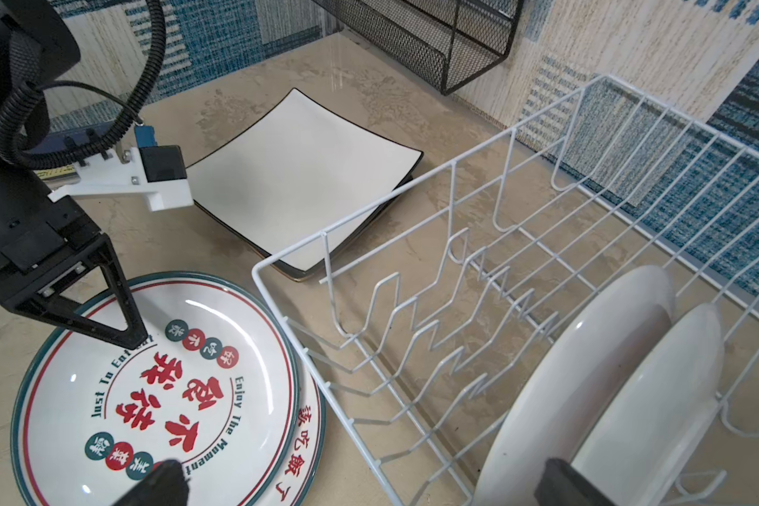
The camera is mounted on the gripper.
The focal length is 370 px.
Question: So in this frame, is the plate at pixel (194, 397) off to the right or the left of the gripper? Answer in JSON.
Answer: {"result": "left"}

Question: To reach the plate at pixel (194, 397), which way would the dish rack at pixel (425, 325) need to slide across the image, right or left? Answer in JSON.
Answer: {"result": "left"}

Question: Does a 40 cm forward stroke of the gripper leave the fingertips short of the dish rack at pixel (425, 325)? Answer in JSON.
Answer: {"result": false}

Question: Would the gripper's fingertips be short of the plate at pixel (194, 397) after a 40 cm push forward? Answer in JSON.
Answer: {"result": false}

